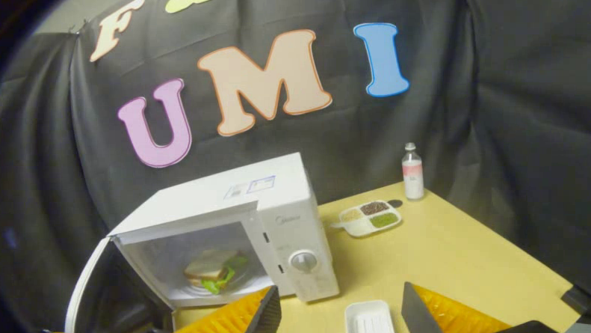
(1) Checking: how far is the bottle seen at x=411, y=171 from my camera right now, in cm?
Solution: I'd estimate 63.9 cm.
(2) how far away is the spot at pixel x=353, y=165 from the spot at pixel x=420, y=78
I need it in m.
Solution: Approximately 0.427 m.
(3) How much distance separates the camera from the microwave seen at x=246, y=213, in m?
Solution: Depth: 0.369 m.
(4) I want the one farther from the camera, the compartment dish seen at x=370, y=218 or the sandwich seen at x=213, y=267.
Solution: The compartment dish, by depth.
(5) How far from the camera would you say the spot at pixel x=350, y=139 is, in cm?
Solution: Roughly 76.2 cm from the viewpoint.
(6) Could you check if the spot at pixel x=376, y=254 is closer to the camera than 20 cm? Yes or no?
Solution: No
